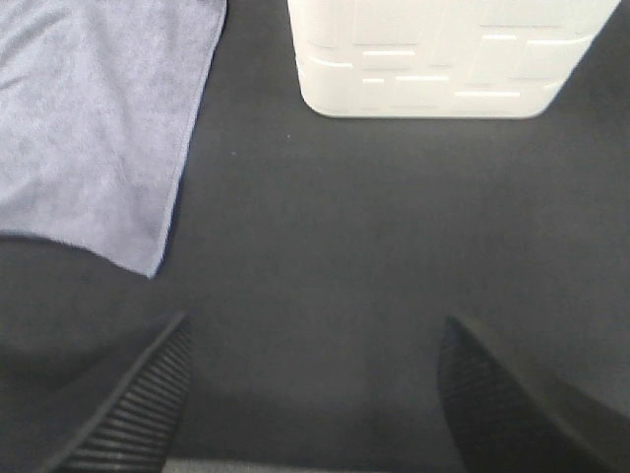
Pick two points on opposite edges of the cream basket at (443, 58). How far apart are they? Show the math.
Real size ≈ 21.1 cm
Edge pixels: (295, 59), (581, 59)
Size in the image = 581 - 295 = 286 px
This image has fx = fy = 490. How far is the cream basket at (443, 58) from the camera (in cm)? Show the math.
Distance = focal length * real size / size in the image = 490 * 21.1 / 286 = 36.2 cm
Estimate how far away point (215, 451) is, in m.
0.297
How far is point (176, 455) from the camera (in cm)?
29.5
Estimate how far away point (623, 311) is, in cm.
33.7
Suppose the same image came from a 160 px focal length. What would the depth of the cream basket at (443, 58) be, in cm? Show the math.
Distance = focal length * real size / size in the image = 160 * 21.1 / 286 = 11.8 cm
